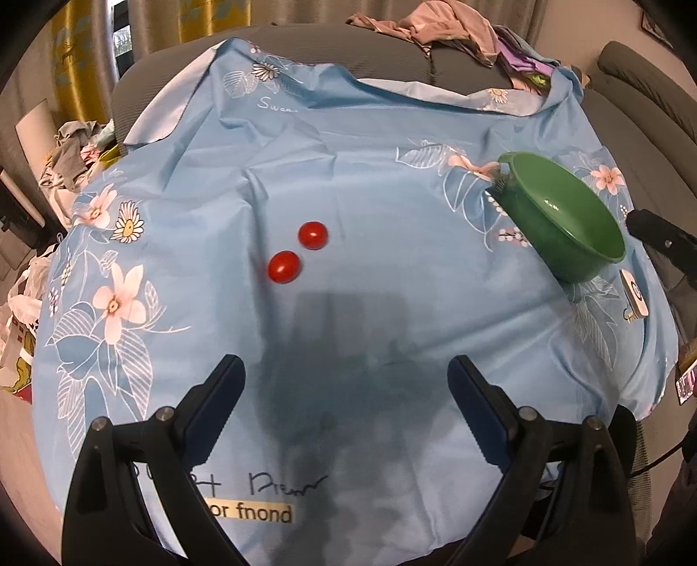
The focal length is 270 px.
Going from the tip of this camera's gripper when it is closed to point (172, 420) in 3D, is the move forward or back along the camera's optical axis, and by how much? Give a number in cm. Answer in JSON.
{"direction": "back", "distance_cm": 7.0}

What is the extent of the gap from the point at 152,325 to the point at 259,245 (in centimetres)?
12.6

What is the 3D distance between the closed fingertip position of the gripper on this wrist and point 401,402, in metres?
0.074

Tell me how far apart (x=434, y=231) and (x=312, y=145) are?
0.194m

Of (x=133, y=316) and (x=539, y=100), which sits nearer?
(x=133, y=316)

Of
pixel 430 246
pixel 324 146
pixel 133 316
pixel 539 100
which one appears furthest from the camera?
pixel 539 100

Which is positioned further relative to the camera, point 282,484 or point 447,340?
point 447,340

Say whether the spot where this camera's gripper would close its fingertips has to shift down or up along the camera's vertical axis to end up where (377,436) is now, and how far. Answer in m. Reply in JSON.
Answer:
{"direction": "down", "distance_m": 0.067}

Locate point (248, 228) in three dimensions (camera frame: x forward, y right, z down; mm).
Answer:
(224, -90, -51)

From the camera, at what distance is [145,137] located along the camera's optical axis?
0.374 m

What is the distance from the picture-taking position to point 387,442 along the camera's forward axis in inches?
6.10

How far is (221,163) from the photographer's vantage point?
0.319 meters

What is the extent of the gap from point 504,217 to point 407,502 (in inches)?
11.49

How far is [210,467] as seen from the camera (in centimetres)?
13.3

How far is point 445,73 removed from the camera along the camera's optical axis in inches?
18.95

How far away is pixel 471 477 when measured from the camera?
139mm

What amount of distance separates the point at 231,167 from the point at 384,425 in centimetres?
30.1

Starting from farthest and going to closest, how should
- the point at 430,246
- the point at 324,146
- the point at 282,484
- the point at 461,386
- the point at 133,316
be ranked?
1. the point at 324,146
2. the point at 430,246
3. the point at 133,316
4. the point at 282,484
5. the point at 461,386

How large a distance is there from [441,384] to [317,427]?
9.3 centimetres

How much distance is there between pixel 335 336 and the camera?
0.667 ft

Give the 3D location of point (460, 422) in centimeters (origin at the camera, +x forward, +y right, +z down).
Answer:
(15.9, 7.8, 9.7)

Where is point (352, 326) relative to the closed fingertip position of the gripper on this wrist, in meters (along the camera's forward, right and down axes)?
(0.079, 0.002, -0.002)

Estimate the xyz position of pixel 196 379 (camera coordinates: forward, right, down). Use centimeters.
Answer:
(17.0, -11.6, 7.2)

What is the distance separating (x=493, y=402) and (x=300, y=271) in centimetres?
19.4

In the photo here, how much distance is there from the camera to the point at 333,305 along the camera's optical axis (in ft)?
0.720

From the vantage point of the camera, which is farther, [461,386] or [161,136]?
[161,136]

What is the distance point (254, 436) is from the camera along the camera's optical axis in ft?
0.498
